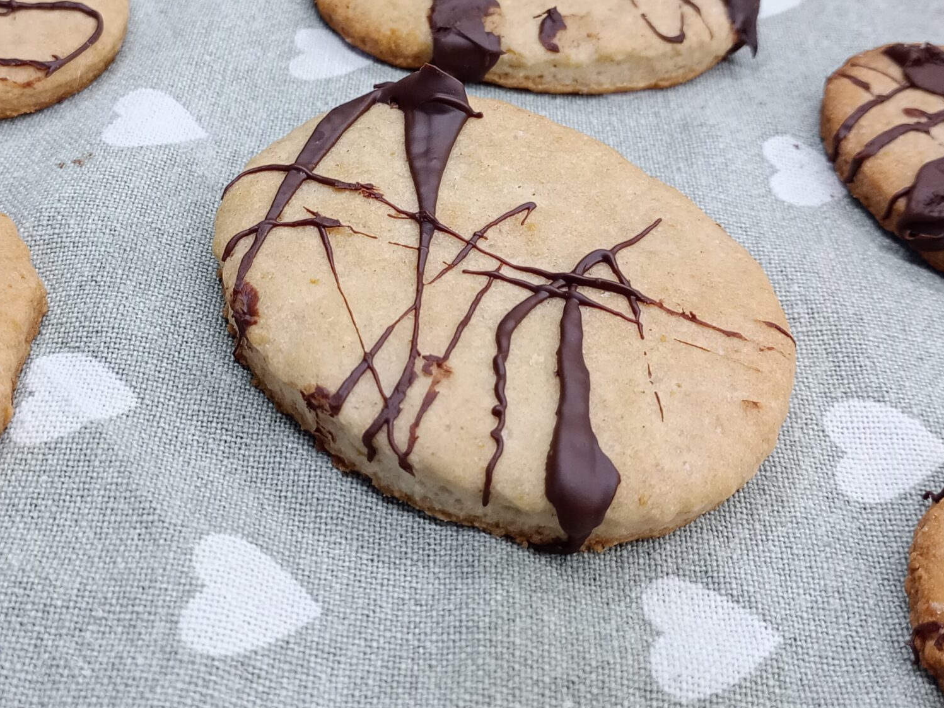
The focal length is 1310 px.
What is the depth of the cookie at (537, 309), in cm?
16.6
